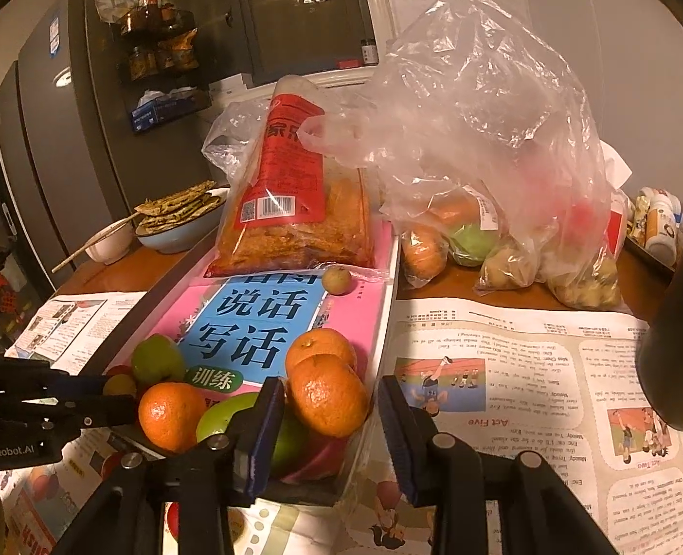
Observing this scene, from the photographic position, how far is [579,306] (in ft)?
0.65

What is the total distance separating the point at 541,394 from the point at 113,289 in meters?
0.52

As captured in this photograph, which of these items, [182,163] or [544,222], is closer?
[544,222]

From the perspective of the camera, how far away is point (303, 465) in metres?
0.13

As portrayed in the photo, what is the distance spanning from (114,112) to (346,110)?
94.9 cm

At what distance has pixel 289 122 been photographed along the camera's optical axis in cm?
28.7

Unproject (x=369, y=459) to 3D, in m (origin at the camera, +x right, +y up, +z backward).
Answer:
(0.016, -0.096, -0.137)

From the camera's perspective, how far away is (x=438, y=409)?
0.16 meters

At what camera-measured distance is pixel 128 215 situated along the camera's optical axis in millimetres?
817

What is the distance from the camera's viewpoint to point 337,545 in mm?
99

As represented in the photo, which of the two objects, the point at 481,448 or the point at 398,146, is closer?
the point at 481,448

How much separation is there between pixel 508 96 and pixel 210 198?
0.47 meters

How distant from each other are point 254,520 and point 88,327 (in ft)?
1.13

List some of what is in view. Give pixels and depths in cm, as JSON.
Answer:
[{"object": "orange", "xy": [328, 395], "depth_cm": 11.2}]

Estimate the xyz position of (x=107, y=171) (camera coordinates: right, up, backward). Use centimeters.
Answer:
(-74.9, 37.0, -70.4)

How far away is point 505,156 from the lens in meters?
0.17

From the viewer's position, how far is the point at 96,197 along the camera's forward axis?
707 millimetres
